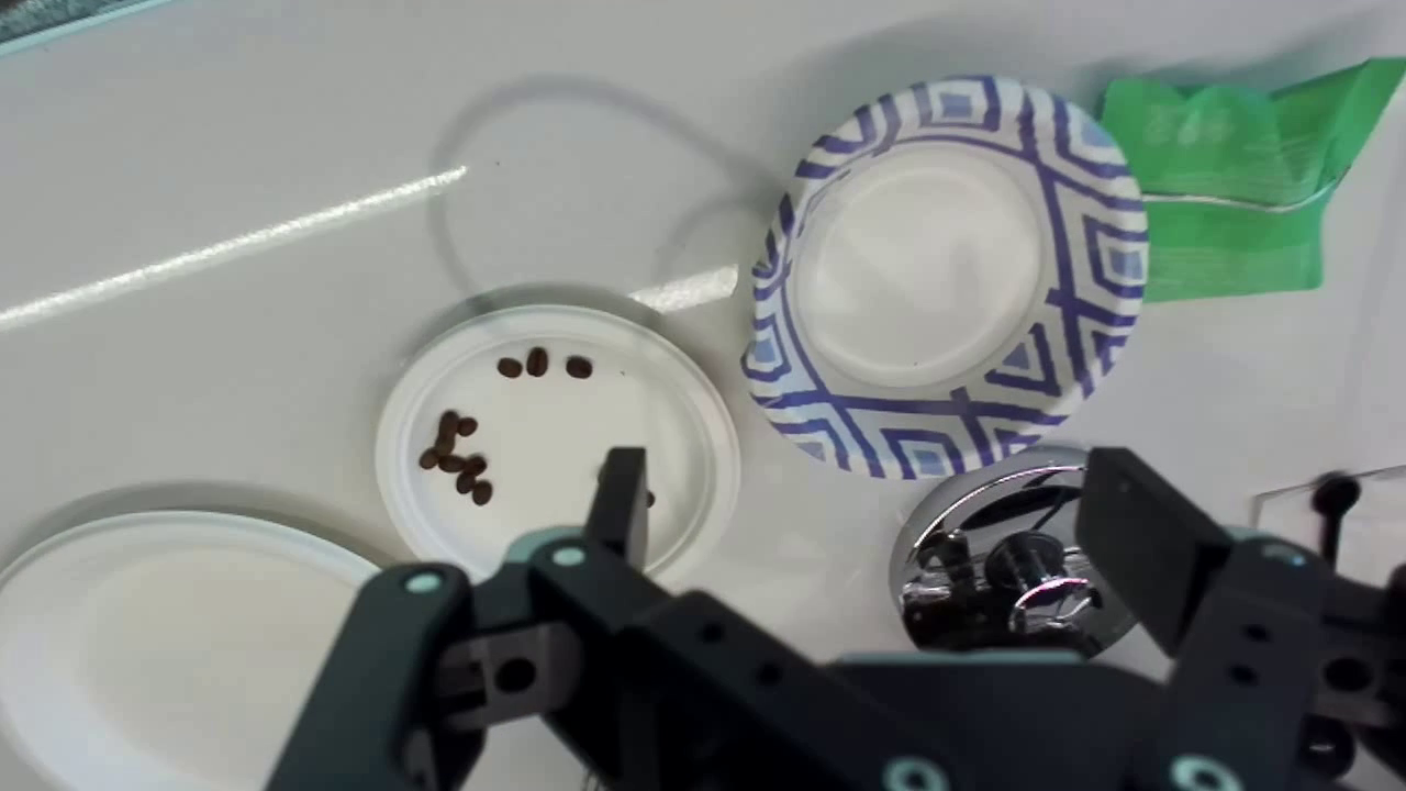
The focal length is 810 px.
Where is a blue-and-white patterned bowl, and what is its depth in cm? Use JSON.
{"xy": [881, 421], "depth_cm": 32.5}
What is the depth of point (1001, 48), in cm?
28.1
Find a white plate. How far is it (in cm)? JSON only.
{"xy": [554, 419], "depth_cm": 33.7}
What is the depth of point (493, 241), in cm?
30.2
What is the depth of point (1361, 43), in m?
0.288
